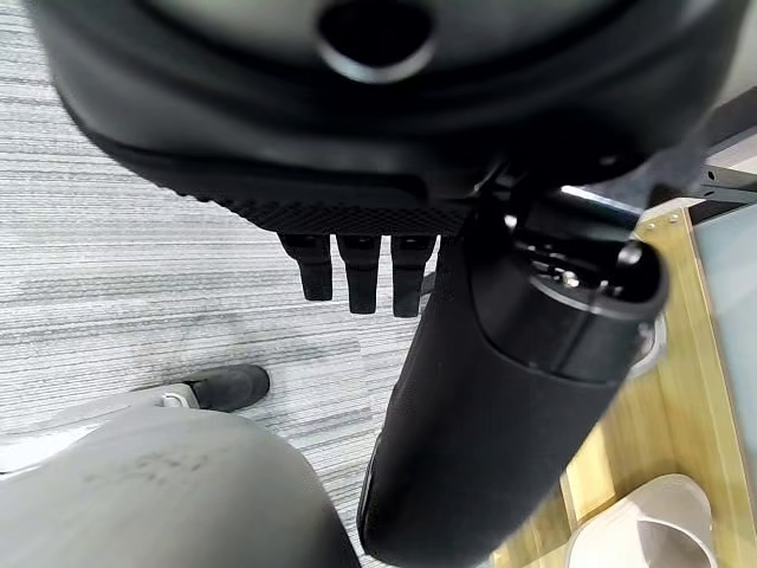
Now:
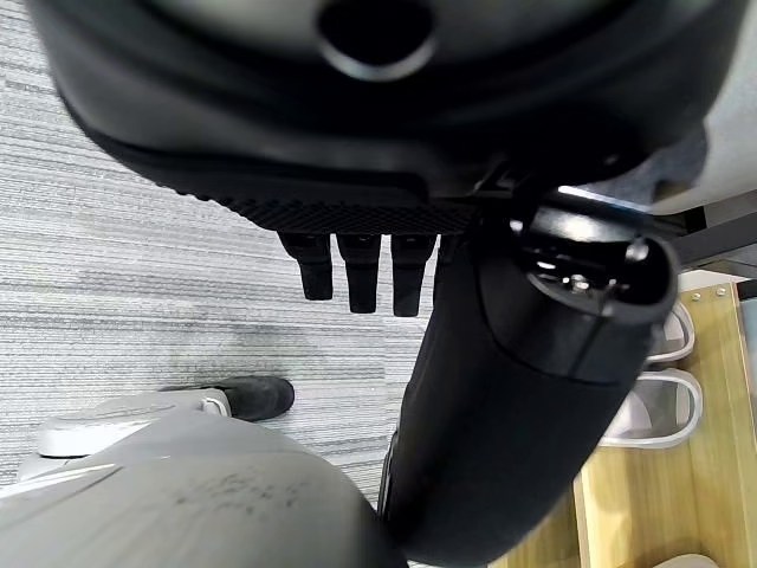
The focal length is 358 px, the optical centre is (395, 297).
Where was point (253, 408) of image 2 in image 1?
[228, 399]
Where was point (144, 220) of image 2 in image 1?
[81, 220]
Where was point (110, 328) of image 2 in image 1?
[64, 337]
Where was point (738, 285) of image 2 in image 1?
[690, 210]
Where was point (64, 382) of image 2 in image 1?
[25, 398]
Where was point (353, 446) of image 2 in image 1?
[337, 421]
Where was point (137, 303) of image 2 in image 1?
[88, 307]
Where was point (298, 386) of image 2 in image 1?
[273, 370]
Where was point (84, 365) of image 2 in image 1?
[43, 378]
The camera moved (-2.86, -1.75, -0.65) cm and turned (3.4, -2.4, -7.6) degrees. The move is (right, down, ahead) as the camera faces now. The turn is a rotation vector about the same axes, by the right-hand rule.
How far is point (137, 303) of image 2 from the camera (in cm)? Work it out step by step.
Same point in image 1: (88, 307)
Lens distortion: small
Without the rotation = (88, 307) rotated by (-3.4, 2.4, 7.6) degrees = (113, 289)
Disparity in x = 113 − 137 = -24 px
Pixels from centre = 113 − 395 = -282 px
Depth = (focal length × move right − pixels from centre × move ahead) / disparity = (358 × (-2.86) − (-282) × (-0.65)) / (-24) = (-1023.88 − 183.3) / (-24) = -1207.18 / (-24) = 50.3 cm
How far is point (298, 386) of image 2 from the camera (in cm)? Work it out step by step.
Same point in image 1: (273, 370)
Lens distortion: small
Without the rotation = (273, 370) rotated by (-3.4, 2.4, 7.6) degrees = (278, 375)
Disparity in x = 278 − 298 = -20 px
Pixels from centre = 278 − 395 = -117 px
Depth = (focal length × move right − pixels from centre × move ahead) / disparity = (358 × (-2.86) − (-117) × (-0.65)) / (-20) = (-1023.88 − 76.05) / (-20) = -1099.93 / (-20) = 55.0 cm
